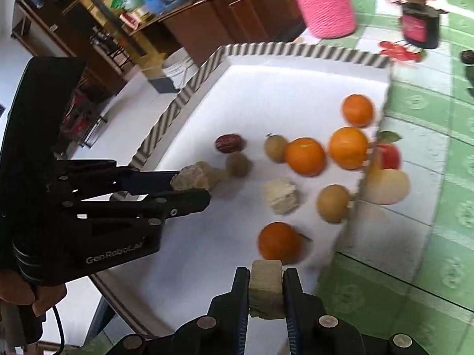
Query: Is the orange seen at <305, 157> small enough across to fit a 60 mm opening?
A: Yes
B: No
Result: A
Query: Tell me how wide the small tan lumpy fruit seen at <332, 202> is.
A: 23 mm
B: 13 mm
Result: A
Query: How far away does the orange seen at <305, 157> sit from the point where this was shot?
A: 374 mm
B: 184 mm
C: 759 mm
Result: B
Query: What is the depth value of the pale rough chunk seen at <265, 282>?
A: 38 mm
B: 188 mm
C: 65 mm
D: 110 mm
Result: D
